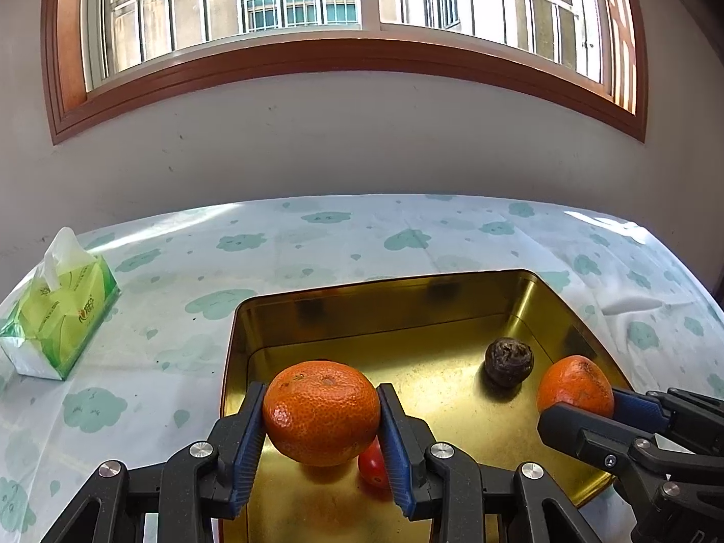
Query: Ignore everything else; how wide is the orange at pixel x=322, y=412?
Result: ~3.9cm
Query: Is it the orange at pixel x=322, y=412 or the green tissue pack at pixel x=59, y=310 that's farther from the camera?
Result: the green tissue pack
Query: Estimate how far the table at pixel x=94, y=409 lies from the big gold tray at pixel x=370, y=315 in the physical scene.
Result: ~22.9cm
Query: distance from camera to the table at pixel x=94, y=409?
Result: ~18.9cm
